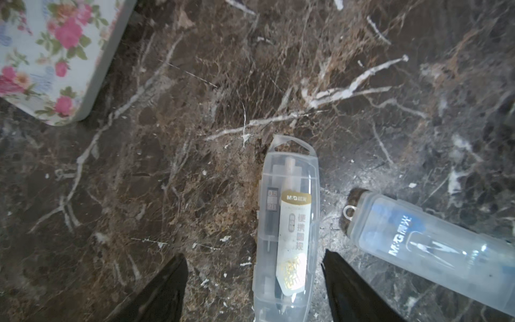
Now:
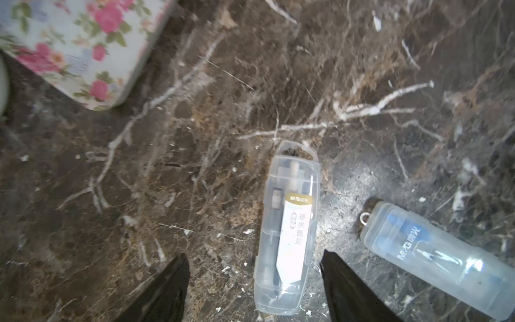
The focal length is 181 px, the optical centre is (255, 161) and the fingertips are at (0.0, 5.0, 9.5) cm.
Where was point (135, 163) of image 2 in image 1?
[104, 176]
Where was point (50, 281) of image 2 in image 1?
[26, 310]
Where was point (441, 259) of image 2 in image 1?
[441, 251]
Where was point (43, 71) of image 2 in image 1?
[5, 92]
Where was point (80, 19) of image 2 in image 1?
[42, 39]
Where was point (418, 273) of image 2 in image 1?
[416, 269]
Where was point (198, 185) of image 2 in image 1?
[168, 193]
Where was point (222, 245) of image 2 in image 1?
[199, 256]
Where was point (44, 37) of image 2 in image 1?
[9, 60]
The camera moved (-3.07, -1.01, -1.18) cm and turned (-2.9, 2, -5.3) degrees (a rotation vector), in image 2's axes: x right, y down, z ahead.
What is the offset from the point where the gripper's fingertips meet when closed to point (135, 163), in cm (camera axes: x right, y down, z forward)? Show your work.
In image 1: (104, 176)
Lens distortion: small
Corrected for the turn = (104, 176) rotated by (2.9, -2, 5.3) degrees = (93, 152)
Shift in x = 93 - 135 = -42 px
Pixels from centre = 93 - 255 = -162 px
Depth = (focal length × move right - pixels from centre × move ahead) / shift = (181 × (-3.07) - (-162) × (-1.18)) / (-42) = (-555.67 - 191.16) / (-42) = -746.83 / (-42) = 17.8 cm
Right of the camera = (x - centre x) × depth / focal length = (135 - 255) × 17.8 / 181 = -11.8 cm
Down from the camera = (y - centre y) × depth / focal length = (163 - 161) × 17.8 / 181 = 0.2 cm
Offset = (right, down, depth) - fingertips = (-11.8, 0.2, 17.8) - (0.0, 5.0, 9.5) = (-11.8, -4.8, 8.3) cm
Between the fingers? no
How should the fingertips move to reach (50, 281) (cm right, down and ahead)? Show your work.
In image 1: (26, 310)
Lens distortion: small
Corrected for the turn = (26, 310) rotated by (2.9, -2, 5.3) degrees = (5, 280)
Shift in x = 5 - 50 = -45 px
Pixels from centre = 5 - 255 = -250 px
Depth = (focal length × move right - pixels from centre × move ahead) / shift = (181 × (-3.07) - (-250) × (-1.18)) / (-45) = (-555.67 - 295) / (-45) = -850.67 / (-45) = 18.9 cm
Right of the camera ≈ -21.6 cm
Down from the camera ≈ 11.8 cm
Offset = (right, down, depth) - fingertips = (-21.6, 11.8, 18.9) - (0.0, 5.0, 9.5) = (-21.6, 6.8, 9.4) cm
Between the fingers? no
